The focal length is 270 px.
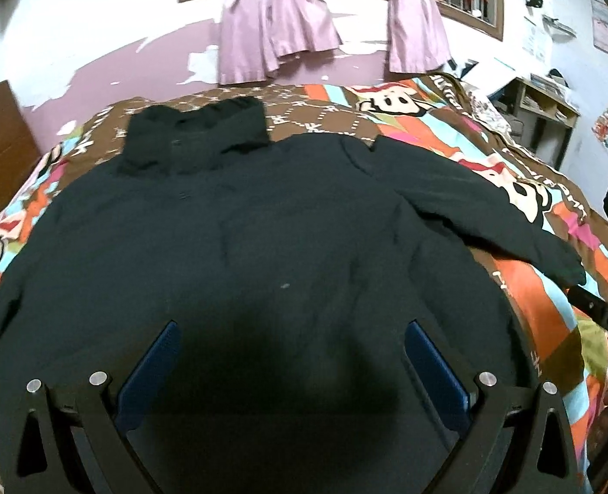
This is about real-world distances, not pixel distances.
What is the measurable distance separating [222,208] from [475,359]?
266mm

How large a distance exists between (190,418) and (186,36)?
41.03 inches

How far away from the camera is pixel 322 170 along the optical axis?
0.977 ft

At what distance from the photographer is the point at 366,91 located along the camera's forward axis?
82.7 centimetres

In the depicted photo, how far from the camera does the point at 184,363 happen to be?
0.145 meters

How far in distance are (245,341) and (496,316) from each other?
0.192 metres

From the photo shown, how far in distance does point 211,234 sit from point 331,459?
20.5 centimetres

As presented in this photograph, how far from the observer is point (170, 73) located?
0.716 m

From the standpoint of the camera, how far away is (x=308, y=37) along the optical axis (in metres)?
0.719

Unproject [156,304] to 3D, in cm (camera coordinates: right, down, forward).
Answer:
(-11.0, 4.4, 17.3)

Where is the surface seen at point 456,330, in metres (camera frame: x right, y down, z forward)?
(0.114, 0.062, 0.167)

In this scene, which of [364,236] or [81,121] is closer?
[364,236]

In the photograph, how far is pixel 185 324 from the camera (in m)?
0.166

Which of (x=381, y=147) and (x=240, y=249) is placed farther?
(x=381, y=147)

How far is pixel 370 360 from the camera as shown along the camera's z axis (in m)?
0.150

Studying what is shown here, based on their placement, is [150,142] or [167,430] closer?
[167,430]

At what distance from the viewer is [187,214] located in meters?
0.251

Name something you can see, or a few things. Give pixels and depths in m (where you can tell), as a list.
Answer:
- bedspread (527, 312)
- jacket (211, 239): 0.230 m
